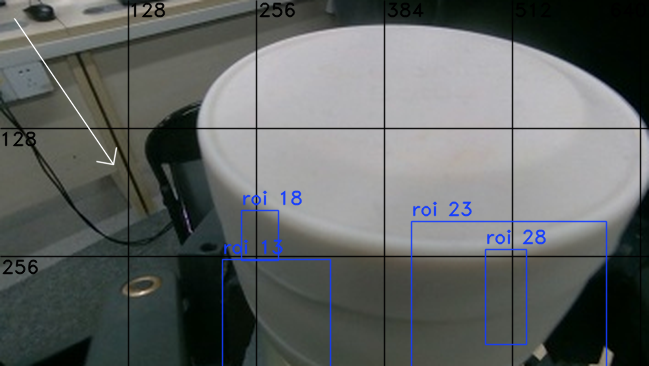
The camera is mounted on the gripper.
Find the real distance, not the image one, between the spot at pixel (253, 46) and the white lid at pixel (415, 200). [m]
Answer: around 1.7 m
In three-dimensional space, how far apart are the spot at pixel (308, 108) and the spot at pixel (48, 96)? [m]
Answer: around 1.4 m
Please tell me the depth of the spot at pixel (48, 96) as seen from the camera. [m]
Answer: around 1.2 m
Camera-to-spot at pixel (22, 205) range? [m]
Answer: around 1.3 m
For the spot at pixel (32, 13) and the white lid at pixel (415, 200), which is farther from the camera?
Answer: the spot at pixel (32, 13)
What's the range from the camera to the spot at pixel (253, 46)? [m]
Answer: around 1.6 m
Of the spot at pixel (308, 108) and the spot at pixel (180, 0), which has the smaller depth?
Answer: the spot at pixel (308, 108)
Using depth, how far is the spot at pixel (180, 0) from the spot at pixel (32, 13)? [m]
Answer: around 0.4 m
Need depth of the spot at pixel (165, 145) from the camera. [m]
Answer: around 0.8 m
